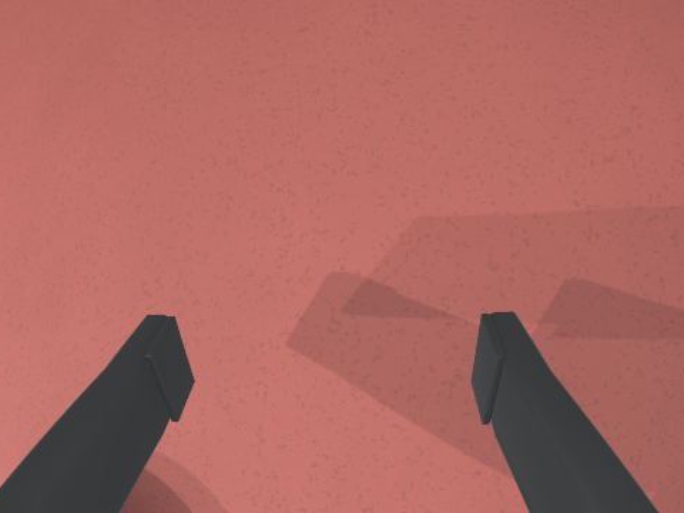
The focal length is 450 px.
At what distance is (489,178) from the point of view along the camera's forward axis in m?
0.121

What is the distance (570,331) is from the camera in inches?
4.23

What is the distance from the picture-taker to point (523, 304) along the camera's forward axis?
0.367 feet

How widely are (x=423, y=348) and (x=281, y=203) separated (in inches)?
2.35

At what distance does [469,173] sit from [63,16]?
0.764 feet

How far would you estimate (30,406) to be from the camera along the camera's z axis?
0.143 meters

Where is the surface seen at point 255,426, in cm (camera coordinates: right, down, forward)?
(-2.5, 4.9, 12.1)

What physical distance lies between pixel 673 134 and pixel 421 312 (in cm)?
9.8

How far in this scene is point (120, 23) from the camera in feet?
0.577

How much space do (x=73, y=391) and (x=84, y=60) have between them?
0.147 meters

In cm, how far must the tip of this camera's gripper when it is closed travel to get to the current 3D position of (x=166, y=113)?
11.3

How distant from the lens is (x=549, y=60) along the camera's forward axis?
12.5 centimetres

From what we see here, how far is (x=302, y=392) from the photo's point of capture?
121 mm

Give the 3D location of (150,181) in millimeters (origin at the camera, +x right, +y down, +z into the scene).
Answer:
(-68, -26, 148)

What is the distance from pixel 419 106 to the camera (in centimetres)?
13.1

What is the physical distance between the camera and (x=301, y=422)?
0.390ft

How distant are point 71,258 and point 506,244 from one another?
0.498 feet

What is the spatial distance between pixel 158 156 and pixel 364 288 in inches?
3.50

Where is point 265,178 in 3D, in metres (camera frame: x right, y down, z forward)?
(-0.024, -0.024, 0.137)

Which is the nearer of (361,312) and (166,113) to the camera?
(361,312)

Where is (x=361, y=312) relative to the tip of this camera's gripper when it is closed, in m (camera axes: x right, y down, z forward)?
(0.009, -0.006, 0.026)
